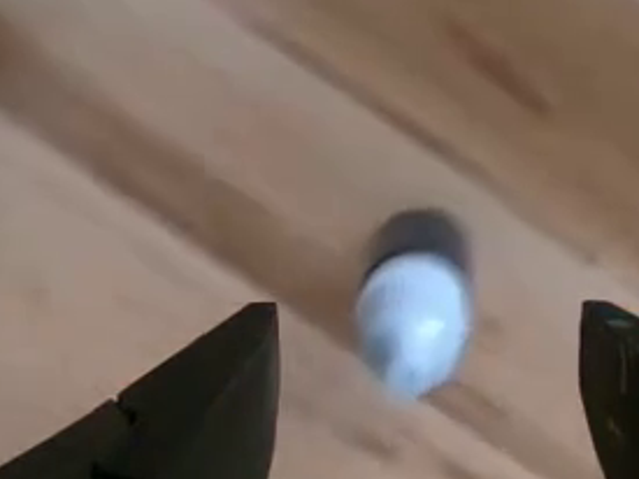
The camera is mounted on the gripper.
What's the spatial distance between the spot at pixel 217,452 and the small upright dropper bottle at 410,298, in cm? About 4.3 centimeters
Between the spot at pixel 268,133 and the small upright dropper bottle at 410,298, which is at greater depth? The spot at pixel 268,133
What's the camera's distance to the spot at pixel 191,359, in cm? About 8.6 centimeters
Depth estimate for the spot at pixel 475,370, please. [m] About 0.155 meters
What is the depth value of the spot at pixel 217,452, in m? About 0.077 meters
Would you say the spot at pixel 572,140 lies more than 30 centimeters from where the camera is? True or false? False
